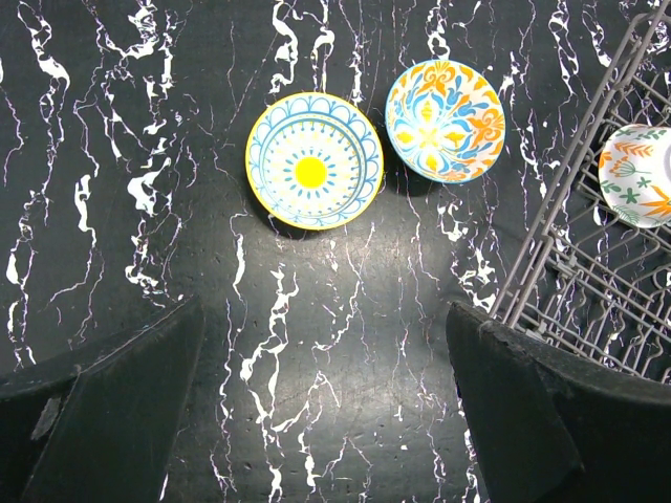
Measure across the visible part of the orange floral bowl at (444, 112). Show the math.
Real size ≈ 11.7 cm
Edge pixels: (445, 61), (445, 181)
Size in pixels = 181 − 61 = 120 px
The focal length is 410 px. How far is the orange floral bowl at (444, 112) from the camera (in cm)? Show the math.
Distance = focal length × real size / size in pixels = 410 × 11.7 / 120 = 40.0 cm
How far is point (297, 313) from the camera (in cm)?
40.4
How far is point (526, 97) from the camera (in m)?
0.467
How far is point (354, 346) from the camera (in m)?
0.412
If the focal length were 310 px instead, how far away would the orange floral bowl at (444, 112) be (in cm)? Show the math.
Distance = focal length × real size / size in pixels = 310 × 11.7 / 120 = 30.2 cm
